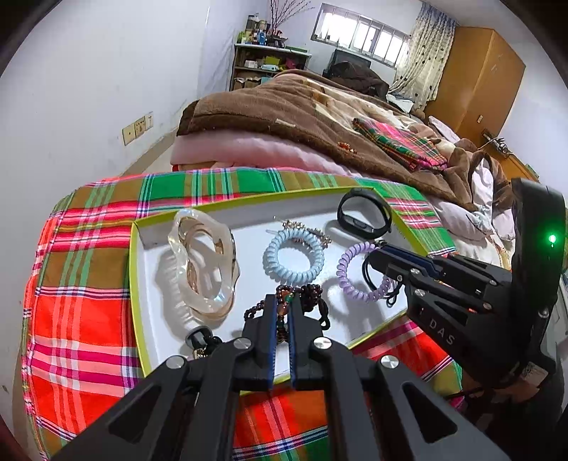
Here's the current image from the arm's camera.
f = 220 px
| the spot at pixel (233,180) z distance from camera | 10.0 inches. |
| closer: the spot at pixel (127,86) or the spot at pixel (256,353) | The spot at pixel (256,353). |
| depth at the spot at pixel (453,207) | 18.4 inches. |
| range the spot at pixel (453,207) to the spot at pixel (256,353) | 25.5 inches. |
| the spot at pixel (325,227) depth from viewpoint | 9.5 inches. |
